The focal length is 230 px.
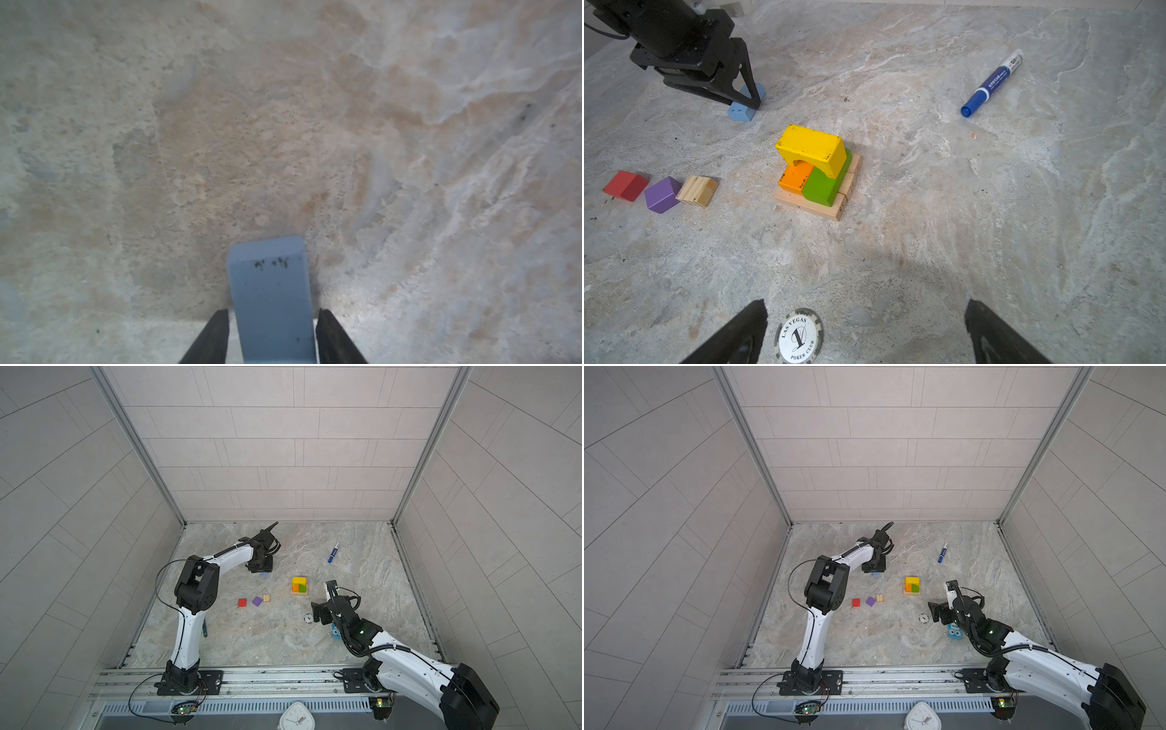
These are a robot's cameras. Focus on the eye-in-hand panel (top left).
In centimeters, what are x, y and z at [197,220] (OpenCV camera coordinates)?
(-3.9, 1.5, 8.9)

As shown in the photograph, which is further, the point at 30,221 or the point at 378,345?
the point at 378,345

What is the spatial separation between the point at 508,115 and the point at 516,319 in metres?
0.09

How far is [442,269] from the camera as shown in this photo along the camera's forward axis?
0.10m

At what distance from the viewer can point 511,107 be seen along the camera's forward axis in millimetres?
95

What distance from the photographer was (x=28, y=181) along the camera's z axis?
7.9cm

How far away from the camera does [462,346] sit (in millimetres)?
111

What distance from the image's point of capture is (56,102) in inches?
3.01

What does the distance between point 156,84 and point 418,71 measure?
95mm

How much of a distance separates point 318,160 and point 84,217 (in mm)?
96

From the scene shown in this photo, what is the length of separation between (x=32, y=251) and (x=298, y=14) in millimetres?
136

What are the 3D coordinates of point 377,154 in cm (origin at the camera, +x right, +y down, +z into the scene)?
(3.3, -1.0, 9.2)

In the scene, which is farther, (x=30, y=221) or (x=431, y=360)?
(x=431, y=360)

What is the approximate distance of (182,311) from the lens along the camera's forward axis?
94mm

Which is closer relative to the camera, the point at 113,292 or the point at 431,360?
the point at 113,292

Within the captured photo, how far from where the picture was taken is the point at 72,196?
82mm

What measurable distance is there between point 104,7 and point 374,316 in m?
0.15

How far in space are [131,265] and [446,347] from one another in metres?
0.15

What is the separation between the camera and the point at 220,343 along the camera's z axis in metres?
0.07

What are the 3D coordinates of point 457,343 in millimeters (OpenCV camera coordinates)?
(79, 72, 111)

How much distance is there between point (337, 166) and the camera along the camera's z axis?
9.1 centimetres
